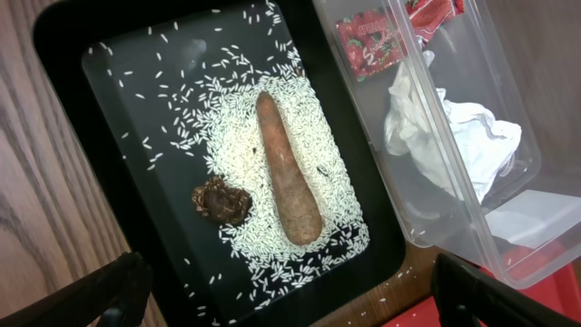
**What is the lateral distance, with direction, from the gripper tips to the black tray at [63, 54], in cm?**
From here, 17.0 cm to the left.

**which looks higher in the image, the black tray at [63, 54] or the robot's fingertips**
In the image, the black tray at [63, 54] appears higher than the robot's fingertips.

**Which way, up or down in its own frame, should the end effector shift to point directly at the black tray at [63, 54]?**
To aim directly at the black tray at [63, 54], the end effector must shift, in its own frame, up.

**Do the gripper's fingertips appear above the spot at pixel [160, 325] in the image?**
Yes.

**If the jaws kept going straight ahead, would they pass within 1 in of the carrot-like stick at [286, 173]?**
No

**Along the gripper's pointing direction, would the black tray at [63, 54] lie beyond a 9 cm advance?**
Yes

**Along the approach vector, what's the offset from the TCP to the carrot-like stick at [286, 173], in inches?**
5.3 in forward.

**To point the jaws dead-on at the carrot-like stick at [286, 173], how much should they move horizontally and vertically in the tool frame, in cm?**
Move 0.3 cm to the left and 3.5 cm down.

